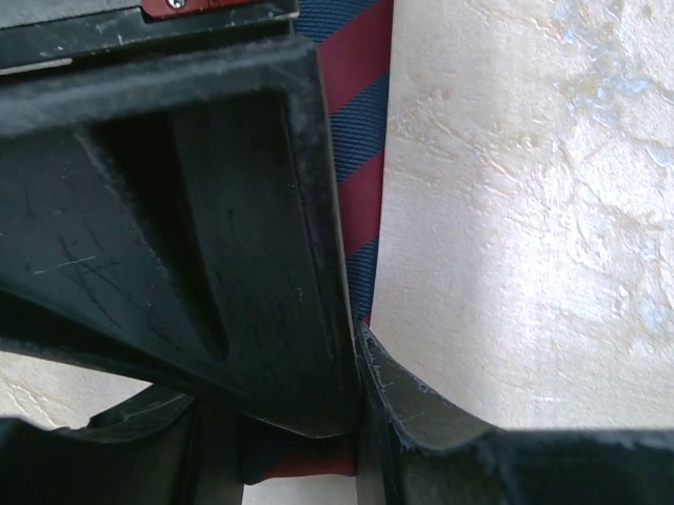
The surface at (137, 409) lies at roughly 0.080 meters from the camera.
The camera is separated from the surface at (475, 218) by 0.157 meters.
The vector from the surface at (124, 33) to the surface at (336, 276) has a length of 0.046 meters.
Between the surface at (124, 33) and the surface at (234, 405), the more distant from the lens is the surface at (234, 405).
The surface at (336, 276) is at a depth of 0.076 meters.
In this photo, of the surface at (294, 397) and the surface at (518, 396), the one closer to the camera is the surface at (294, 397).
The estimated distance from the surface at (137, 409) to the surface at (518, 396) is 0.120 meters.
